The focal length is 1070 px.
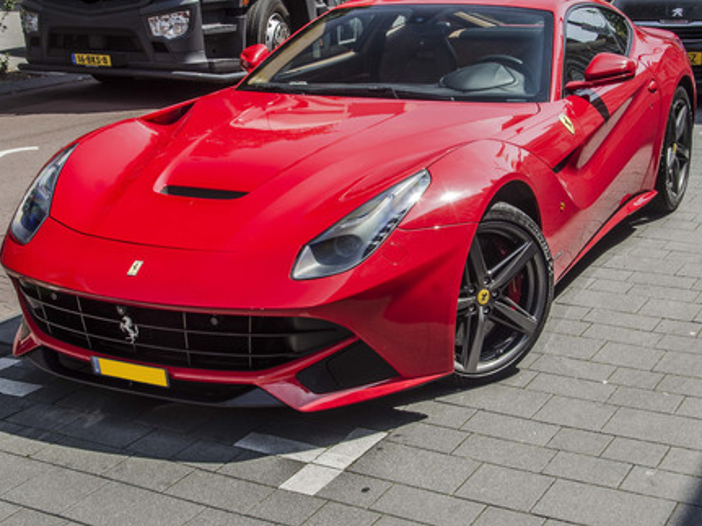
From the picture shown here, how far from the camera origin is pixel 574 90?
4990 millimetres

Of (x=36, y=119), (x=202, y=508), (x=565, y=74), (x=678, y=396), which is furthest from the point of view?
(x=36, y=119)

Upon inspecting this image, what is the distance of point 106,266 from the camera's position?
376cm

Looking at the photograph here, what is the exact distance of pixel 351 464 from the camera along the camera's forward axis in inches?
143

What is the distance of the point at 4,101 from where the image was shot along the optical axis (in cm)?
1280

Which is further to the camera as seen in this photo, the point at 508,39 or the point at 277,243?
the point at 508,39

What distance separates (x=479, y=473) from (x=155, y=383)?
1146 millimetres

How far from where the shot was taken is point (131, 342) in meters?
3.76

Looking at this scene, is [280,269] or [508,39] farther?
[508,39]

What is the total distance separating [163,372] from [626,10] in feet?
28.0

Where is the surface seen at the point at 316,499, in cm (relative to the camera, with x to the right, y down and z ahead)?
(-11, 75, 343)

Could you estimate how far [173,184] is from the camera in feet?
13.4

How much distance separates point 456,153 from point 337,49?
1516 mm

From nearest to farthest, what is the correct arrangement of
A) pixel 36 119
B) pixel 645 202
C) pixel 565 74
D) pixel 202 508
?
pixel 202 508 → pixel 565 74 → pixel 645 202 → pixel 36 119

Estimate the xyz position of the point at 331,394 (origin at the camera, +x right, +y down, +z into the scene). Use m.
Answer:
(-0.07, 0.45, 3.68)

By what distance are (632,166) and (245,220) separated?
2.71 metres

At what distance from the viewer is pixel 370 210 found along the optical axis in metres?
3.76

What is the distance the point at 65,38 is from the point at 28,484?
9428 millimetres

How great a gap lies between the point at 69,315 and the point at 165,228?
468mm

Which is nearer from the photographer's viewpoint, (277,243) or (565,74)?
(277,243)

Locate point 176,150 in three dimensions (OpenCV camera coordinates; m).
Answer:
(-0.71, -0.46, 4.39)

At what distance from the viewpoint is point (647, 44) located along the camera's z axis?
641 centimetres

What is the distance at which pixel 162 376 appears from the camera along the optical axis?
3700mm
